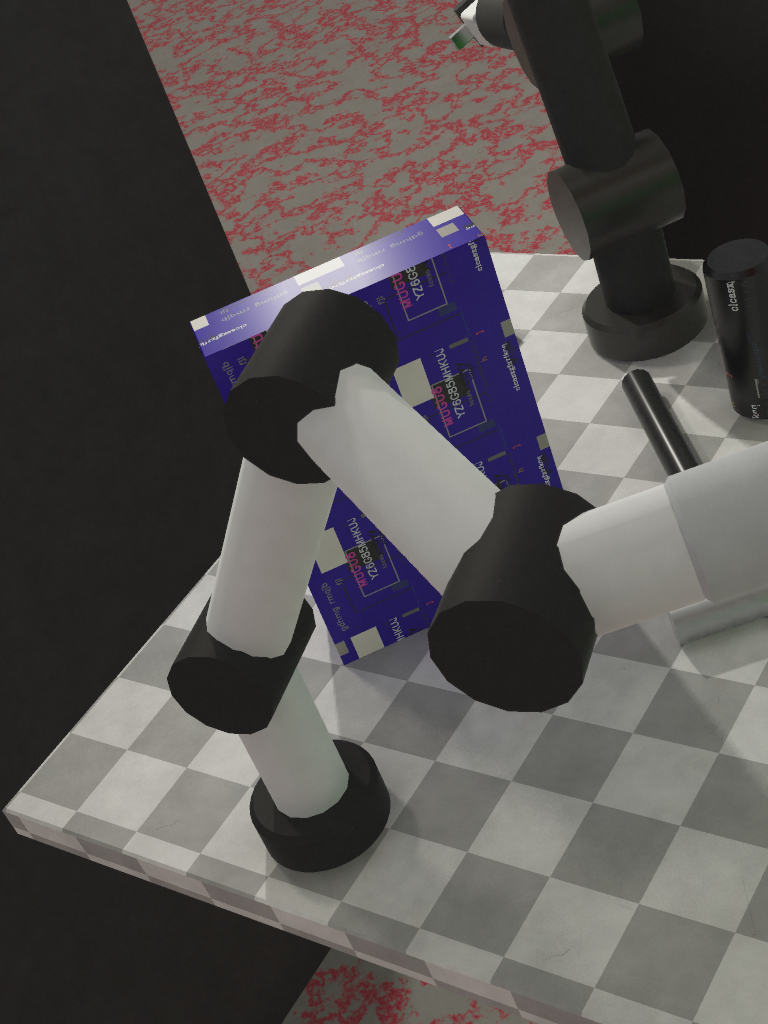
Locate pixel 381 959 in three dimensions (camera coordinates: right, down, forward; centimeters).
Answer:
(-0.2, 27.1, 95.3)

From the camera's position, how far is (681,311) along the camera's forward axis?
129.6 centimetres

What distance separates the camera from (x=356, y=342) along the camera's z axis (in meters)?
0.756

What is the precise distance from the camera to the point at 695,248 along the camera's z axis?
1746 mm

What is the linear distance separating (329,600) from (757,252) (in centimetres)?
39.9

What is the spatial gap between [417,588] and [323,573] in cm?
7.3

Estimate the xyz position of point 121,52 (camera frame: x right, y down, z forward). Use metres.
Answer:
(-0.266, -0.465, 1.592)

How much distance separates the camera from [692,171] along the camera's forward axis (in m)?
1.680

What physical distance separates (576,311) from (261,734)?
614 millimetres

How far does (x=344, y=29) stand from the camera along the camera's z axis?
186.03 inches

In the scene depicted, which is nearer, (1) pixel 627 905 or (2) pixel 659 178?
(1) pixel 627 905

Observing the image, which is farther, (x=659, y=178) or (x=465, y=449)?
(x=659, y=178)

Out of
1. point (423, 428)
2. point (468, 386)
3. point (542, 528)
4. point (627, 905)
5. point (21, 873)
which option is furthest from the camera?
point (21, 873)

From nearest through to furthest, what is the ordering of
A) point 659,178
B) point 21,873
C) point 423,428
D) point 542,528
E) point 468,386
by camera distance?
point 542,528, point 423,428, point 468,386, point 659,178, point 21,873

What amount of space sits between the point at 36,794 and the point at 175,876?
151 millimetres

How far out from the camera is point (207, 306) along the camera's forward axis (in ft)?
5.716

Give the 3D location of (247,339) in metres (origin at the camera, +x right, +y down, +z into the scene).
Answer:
(-0.085, -0.107, 0.980)

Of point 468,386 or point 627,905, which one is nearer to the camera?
point 627,905

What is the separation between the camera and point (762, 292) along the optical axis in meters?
1.136

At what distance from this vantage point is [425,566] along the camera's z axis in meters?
0.682

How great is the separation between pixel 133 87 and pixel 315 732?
2.924ft

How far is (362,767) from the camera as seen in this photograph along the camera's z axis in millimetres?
1005

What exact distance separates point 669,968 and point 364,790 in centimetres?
22.3
